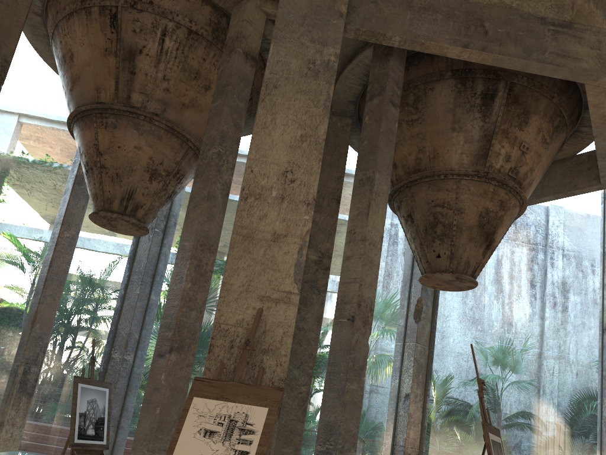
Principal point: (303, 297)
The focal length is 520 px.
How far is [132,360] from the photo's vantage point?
9414 millimetres

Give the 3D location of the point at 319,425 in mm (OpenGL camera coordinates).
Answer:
(177, -1343, -5472)

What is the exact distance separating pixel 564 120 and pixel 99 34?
624 centimetres

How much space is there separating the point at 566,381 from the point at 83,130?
50.1 metres

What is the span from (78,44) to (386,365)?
123 ft

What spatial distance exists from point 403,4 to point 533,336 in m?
48.9

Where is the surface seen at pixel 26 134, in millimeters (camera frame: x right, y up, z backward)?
(-22188, 13115, -41710)

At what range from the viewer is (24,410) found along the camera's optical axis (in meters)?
8.00

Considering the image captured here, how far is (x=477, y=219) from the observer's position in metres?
7.00

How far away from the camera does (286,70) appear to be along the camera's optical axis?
4.60m

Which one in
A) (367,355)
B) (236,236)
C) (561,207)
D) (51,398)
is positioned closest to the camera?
(236,236)

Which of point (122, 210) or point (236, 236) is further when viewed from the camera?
point (122, 210)

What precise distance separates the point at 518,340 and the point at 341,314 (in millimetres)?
48874

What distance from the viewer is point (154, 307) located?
34365mm

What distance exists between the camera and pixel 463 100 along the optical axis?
673 cm

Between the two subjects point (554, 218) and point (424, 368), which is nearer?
point (424, 368)

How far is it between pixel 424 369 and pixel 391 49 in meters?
5.68

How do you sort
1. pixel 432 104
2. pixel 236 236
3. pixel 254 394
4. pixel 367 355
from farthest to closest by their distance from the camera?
pixel 432 104, pixel 367 355, pixel 236 236, pixel 254 394

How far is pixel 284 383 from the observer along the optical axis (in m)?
3.95

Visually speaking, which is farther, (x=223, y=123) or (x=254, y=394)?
(x=223, y=123)

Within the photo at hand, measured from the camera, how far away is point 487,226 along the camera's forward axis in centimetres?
706

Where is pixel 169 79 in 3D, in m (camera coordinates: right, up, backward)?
(-1.72, 2.82, -6.71)

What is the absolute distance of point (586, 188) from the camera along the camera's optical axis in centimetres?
828
